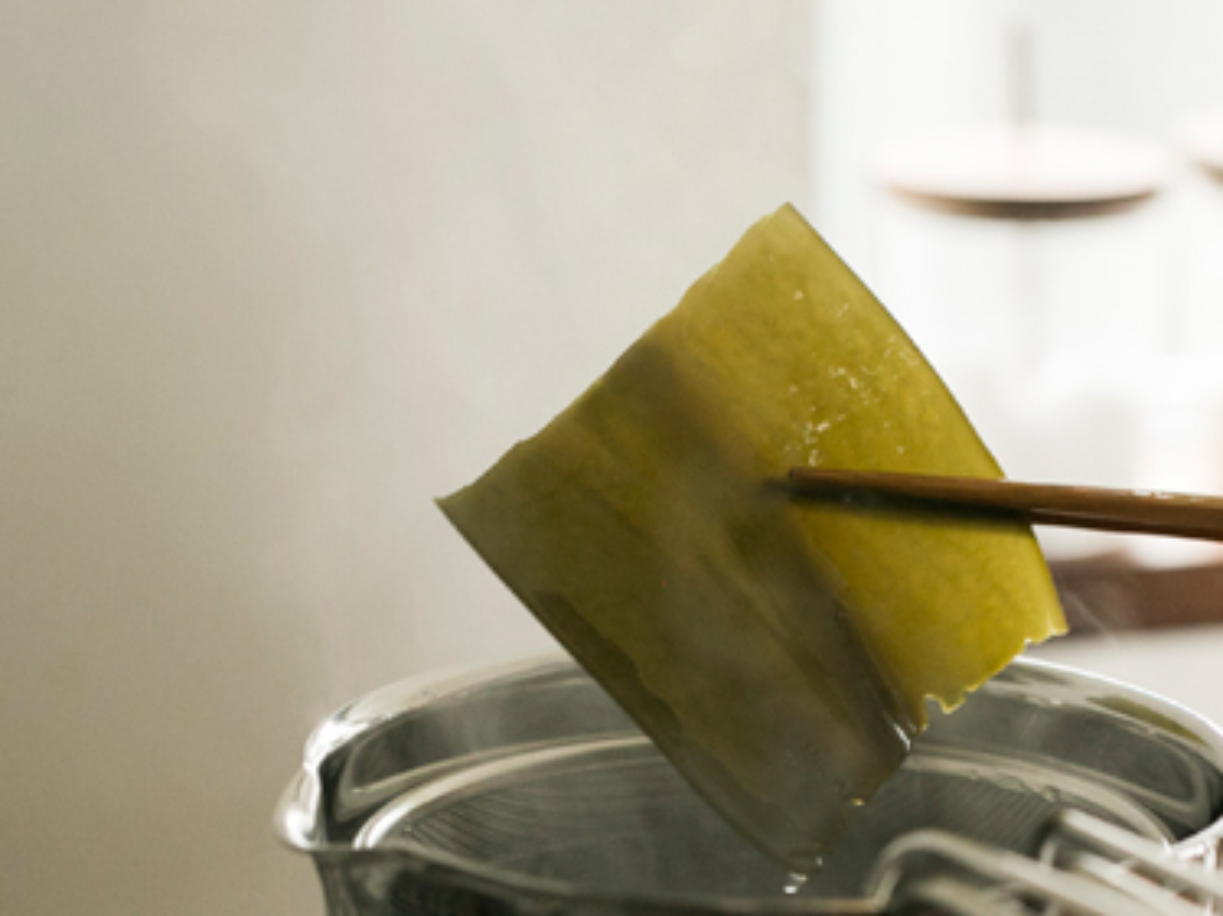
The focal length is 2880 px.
the green kelp sheet at pixel (761, 562) aperture needed: 106 mm
